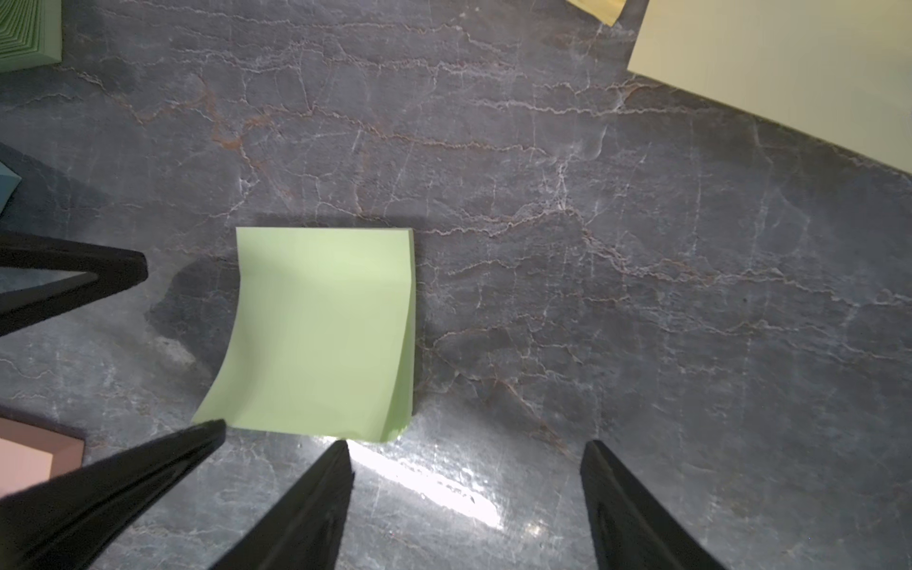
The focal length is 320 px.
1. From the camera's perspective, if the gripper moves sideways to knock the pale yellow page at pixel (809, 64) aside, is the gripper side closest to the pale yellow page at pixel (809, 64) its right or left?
Right
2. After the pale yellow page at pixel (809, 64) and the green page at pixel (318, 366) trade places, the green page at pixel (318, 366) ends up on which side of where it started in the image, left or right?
Right
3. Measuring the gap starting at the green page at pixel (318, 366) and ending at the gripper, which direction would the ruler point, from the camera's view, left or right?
Right
